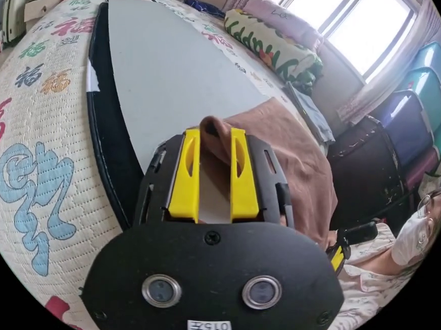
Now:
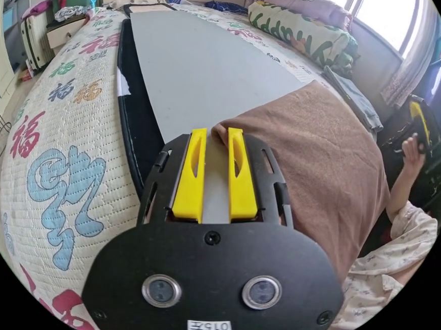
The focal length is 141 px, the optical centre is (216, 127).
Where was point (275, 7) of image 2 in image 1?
[252, 18]
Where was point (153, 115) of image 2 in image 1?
[121, 117]
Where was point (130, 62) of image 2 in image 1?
[101, 54]
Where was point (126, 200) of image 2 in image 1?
[96, 202]
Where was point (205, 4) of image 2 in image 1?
[185, 1]
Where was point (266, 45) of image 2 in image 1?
[236, 54]
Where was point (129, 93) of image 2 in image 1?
[98, 89]
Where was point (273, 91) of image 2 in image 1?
[236, 102]
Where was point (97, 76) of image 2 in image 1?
[67, 65]
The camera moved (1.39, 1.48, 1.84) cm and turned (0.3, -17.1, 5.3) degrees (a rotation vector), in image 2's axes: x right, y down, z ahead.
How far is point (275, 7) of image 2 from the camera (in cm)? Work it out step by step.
Same point in image 1: (252, 18)
Lens distortion: too large to triangulate
Depth: about 94.4 cm
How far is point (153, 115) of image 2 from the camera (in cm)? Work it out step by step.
Same point in image 1: (121, 117)
Lens distortion: too large to triangulate
Depth: about 21.3 cm
